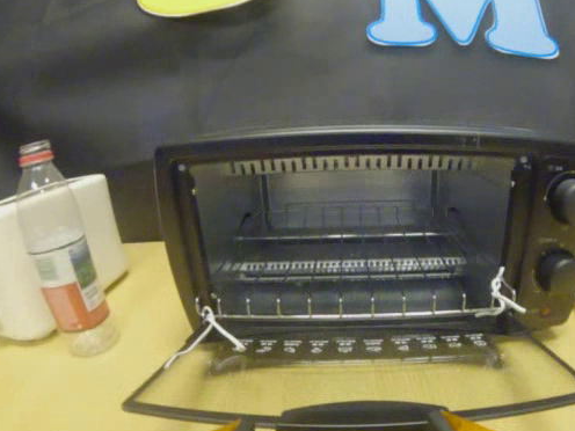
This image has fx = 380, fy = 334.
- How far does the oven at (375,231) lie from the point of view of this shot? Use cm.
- 48.9 centimetres.
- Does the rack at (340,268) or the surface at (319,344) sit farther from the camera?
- The rack at (340,268).
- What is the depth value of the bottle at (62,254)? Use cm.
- 30.5 centimetres.
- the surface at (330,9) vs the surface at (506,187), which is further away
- The surface at (330,9).
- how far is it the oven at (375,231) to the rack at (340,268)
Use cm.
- 12.5 centimetres.
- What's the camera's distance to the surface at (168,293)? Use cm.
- 47.3 centimetres.
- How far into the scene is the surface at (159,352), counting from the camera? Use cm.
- 34.1 centimetres.
